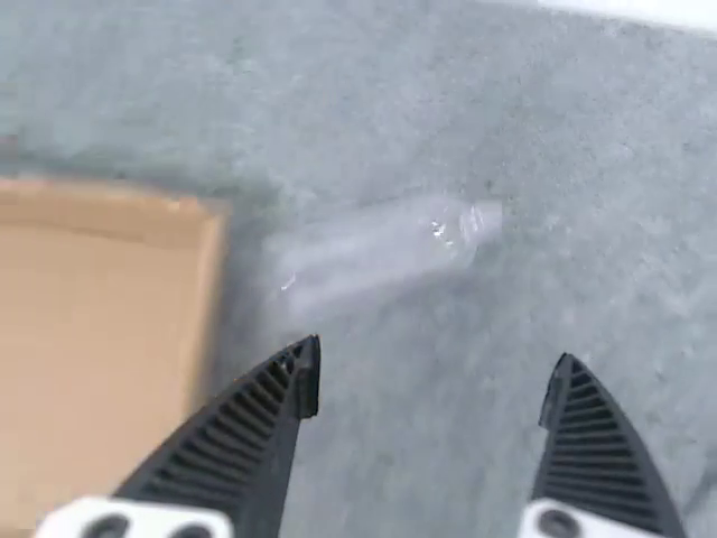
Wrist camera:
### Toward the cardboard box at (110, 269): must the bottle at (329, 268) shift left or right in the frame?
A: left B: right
A

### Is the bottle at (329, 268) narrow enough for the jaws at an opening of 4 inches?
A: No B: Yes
B

